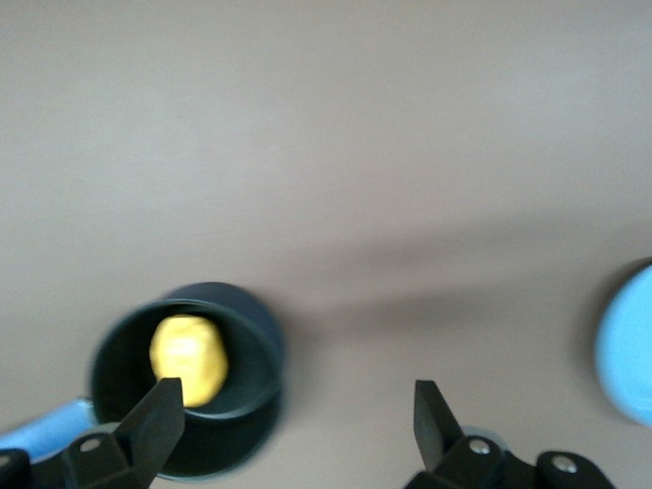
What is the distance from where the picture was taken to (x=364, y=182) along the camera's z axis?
0.402 metres

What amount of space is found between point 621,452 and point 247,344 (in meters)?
0.445

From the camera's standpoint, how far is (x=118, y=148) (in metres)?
0.392

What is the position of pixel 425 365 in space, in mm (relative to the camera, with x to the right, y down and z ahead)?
(106, 130, 430)

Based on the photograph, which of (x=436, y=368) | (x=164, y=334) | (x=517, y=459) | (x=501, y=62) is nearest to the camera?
(x=517, y=459)

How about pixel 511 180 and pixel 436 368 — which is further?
pixel 436 368

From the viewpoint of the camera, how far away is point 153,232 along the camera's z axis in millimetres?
405

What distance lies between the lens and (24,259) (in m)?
0.406

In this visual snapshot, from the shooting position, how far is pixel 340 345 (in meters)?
0.425

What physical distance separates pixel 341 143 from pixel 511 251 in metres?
0.211

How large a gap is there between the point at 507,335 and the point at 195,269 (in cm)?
34.3

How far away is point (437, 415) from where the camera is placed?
0.398 feet

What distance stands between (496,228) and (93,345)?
1.466 ft

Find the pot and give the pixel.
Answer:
(250, 337)

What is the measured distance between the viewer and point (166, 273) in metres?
0.411

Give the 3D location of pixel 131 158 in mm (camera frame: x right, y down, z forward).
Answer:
(-198, -88, 394)

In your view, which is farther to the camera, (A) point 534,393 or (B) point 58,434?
(A) point 534,393

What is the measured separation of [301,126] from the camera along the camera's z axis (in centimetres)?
39.3
